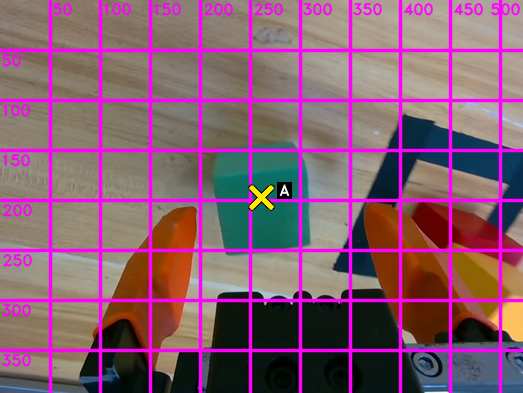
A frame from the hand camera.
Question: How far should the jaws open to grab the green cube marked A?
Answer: 4.0 centimetres

